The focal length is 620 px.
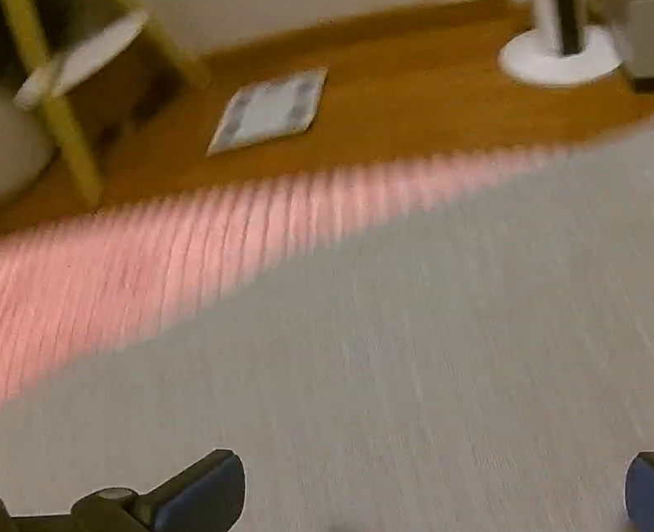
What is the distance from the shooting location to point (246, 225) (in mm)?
383

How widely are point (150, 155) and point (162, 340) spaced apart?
4.536 feet

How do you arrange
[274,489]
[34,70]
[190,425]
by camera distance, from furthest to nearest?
[34,70] → [190,425] → [274,489]

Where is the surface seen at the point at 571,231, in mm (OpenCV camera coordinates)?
(106, -16, 258)

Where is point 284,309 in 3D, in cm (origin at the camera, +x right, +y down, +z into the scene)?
(-1.9, 1.9, 27.6)

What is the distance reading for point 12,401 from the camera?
316mm

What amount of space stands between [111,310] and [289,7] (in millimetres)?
1380

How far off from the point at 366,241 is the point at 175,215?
180 mm

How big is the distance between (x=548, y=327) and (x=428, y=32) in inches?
58.29

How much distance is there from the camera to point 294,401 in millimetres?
243

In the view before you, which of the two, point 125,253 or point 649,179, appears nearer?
point 649,179

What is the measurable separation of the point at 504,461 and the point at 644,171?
169 mm

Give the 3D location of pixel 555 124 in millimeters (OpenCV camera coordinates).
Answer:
(442, -287, 1150)

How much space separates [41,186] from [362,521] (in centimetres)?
175.8

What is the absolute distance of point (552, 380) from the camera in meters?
0.211

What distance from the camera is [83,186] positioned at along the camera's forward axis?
1514 mm

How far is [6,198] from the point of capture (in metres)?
1.677

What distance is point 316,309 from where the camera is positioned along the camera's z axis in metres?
0.270

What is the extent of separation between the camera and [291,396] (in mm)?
245

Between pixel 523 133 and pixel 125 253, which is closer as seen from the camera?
pixel 125 253

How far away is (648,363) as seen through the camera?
0.665 ft

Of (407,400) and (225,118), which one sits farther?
(225,118)

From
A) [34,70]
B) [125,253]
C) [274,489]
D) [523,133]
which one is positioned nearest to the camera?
[274,489]
